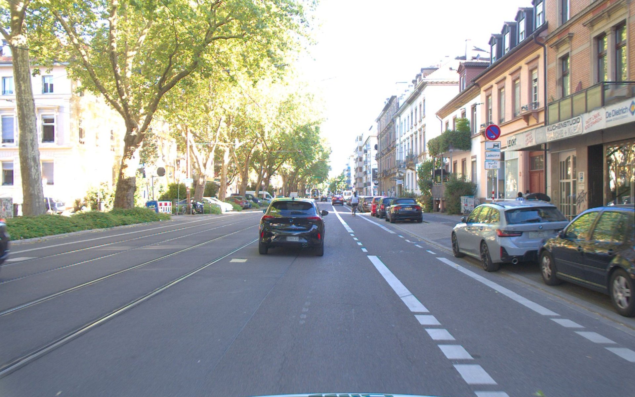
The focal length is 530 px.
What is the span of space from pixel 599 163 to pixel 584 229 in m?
13.8

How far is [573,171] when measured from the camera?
23.8 m

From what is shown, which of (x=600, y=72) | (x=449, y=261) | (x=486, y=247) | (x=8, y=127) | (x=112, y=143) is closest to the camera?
(x=486, y=247)

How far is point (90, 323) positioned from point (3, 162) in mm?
48469

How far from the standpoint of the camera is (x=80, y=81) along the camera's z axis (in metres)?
42.1

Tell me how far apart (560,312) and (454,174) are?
97.5 ft

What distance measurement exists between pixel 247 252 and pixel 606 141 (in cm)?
1373

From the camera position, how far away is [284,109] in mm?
57936

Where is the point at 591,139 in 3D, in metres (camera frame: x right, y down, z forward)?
(10.16, -2.00, 20.20)

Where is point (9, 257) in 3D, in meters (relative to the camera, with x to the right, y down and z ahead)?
(-5.65, 1.07, 9.62)

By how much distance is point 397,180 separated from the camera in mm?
76176

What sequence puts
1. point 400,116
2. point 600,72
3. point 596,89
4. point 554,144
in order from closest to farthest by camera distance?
point 596,89 → point 600,72 → point 554,144 → point 400,116

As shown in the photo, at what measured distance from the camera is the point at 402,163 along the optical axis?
67972 millimetres

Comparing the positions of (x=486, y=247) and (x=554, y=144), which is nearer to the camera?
(x=486, y=247)

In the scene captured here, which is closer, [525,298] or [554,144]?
[525,298]

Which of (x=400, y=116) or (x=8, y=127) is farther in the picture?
(x=400, y=116)

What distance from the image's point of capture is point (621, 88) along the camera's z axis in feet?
58.5

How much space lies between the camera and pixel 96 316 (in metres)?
6.48

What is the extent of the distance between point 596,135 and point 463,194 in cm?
1508

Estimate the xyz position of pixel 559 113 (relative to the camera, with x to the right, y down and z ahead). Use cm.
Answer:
(887, -293, 2004)

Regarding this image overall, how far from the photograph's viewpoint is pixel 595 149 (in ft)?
66.9

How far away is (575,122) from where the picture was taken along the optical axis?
57.9ft

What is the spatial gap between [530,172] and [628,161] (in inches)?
247
